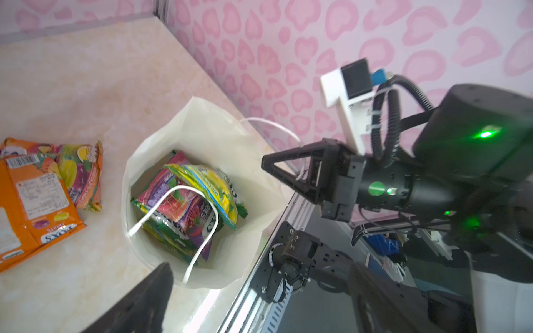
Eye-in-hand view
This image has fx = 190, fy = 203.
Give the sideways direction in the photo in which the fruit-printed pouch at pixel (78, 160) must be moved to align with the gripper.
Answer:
Right
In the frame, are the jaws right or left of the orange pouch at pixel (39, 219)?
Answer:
Right
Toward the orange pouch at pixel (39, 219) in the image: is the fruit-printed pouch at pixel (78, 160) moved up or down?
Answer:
Down
